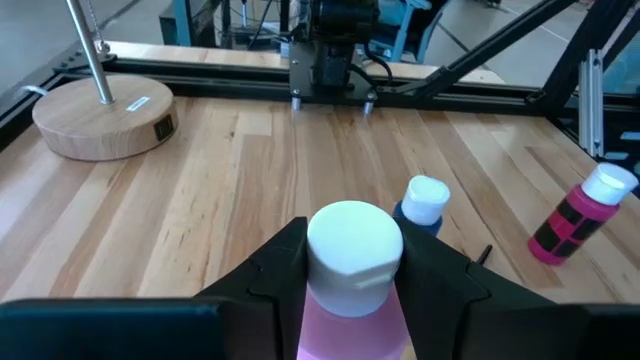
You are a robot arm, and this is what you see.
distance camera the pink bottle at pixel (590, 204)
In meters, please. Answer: Estimated at 0.254 meters.
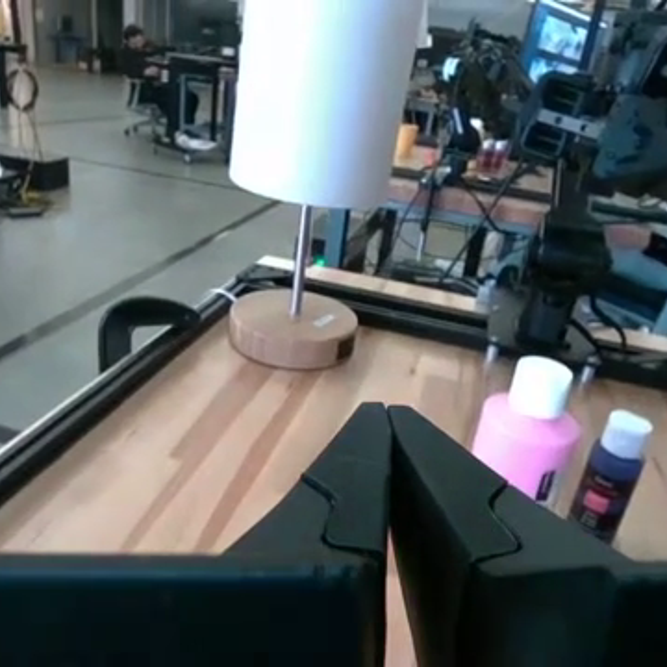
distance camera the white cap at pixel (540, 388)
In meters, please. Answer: Estimated at 0.294 meters.
